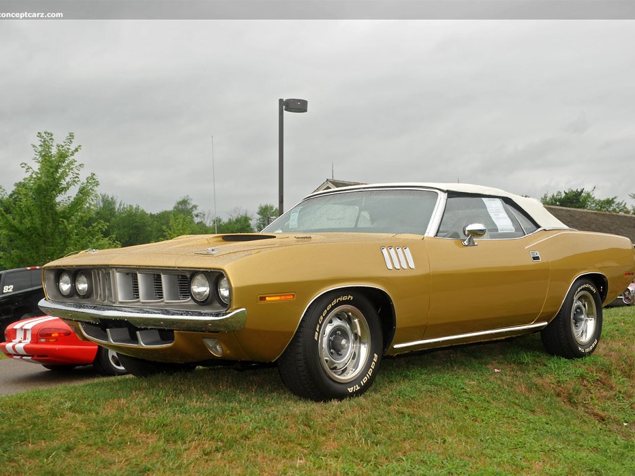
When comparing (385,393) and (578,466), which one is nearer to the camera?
(578,466)

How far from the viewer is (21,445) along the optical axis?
140 inches

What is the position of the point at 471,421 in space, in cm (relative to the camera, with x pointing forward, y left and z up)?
(429, -98, -117)

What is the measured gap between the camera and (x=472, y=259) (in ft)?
16.7

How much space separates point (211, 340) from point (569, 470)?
2.14 meters

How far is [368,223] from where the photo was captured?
17.4 feet

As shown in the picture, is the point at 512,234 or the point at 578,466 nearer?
the point at 578,466

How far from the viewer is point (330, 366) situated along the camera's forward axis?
169 inches

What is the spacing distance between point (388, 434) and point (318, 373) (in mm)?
559

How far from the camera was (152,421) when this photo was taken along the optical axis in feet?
12.6

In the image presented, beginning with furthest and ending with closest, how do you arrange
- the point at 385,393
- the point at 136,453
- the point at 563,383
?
1. the point at 563,383
2. the point at 385,393
3. the point at 136,453

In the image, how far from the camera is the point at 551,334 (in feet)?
19.7

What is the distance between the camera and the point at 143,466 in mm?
3273

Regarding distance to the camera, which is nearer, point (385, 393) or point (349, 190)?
point (385, 393)

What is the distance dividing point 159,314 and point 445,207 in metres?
2.44

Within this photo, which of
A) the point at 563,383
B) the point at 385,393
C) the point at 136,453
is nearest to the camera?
the point at 136,453

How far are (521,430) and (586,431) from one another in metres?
0.62

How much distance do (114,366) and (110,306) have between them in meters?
3.88

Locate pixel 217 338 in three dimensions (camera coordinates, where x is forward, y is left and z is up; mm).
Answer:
(3922, 579, -581)

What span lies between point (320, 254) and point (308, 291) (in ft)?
0.91

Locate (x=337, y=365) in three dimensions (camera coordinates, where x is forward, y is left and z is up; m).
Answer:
(4.32, -0.13, -0.82)

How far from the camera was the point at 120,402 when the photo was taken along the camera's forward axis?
428cm

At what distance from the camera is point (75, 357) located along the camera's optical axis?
776cm
